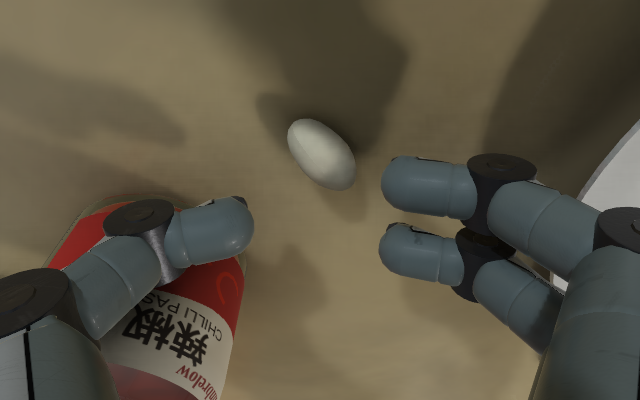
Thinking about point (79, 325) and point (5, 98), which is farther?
point (5, 98)

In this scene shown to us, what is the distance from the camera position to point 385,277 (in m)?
0.176

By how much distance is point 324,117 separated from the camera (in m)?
0.120

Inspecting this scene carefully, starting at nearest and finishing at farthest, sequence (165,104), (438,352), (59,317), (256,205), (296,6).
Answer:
(59,317) < (296,6) < (165,104) < (256,205) < (438,352)

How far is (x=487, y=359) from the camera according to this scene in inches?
9.03

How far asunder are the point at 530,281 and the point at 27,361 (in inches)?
4.03

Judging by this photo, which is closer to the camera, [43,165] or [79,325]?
[79,325]

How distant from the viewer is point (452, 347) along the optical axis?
22.0 cm

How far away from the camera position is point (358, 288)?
7.21 inches

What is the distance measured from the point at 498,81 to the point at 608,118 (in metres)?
0.039

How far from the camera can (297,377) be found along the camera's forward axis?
0.254 m

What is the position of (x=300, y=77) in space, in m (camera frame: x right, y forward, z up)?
(-0.006, 0.112, 0.036)

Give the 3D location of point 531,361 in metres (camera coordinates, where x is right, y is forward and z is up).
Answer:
(0.128, 0.230, -0.097)

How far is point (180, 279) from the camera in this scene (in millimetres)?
122

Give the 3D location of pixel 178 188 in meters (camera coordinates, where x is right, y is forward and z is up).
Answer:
(-0.053, 0.142, 0.004)

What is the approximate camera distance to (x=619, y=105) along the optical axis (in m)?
0.115

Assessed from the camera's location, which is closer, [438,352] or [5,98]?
[5,98]

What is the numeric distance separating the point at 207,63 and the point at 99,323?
7.3cm

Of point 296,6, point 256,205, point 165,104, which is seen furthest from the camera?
point 256,205

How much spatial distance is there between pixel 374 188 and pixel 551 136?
60 mm

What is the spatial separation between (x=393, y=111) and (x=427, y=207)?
0.036m

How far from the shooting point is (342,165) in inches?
4.60

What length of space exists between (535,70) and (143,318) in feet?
0.431
